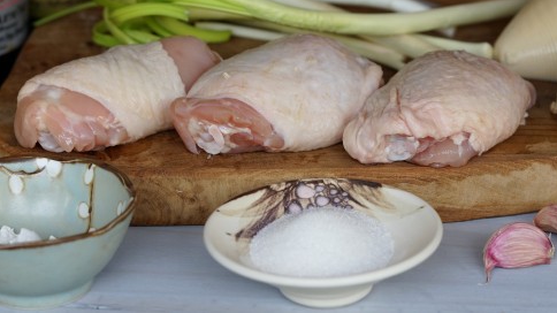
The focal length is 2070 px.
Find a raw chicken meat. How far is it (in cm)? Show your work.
Location: (276, 97)
Endpoints: (175, 124), (380, 71)
Size in pixels = sqrt((380 - 175)^2 + (124 - 71)^2) = 212 px
True size: about 10.3 cm
Distance from the camera = focal length * true size / size in pixels = 2070 * 10.3 / 212 = 100.6 cm
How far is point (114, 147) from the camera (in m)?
1.025
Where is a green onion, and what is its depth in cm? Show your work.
Location: (280, 13)
Endpoints: (35, 23), (514, 13)
Size in pixels = sqrt((514 - 35)^2 + (23 - 13)^2) = 479 px
True size: about 26.1 cm
Distance from the camera = focal length * true size / size in pixels = 2070 * 26.1 / 479 = 112.8 cm
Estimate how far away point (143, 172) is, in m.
1.000
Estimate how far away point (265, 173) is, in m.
0.999
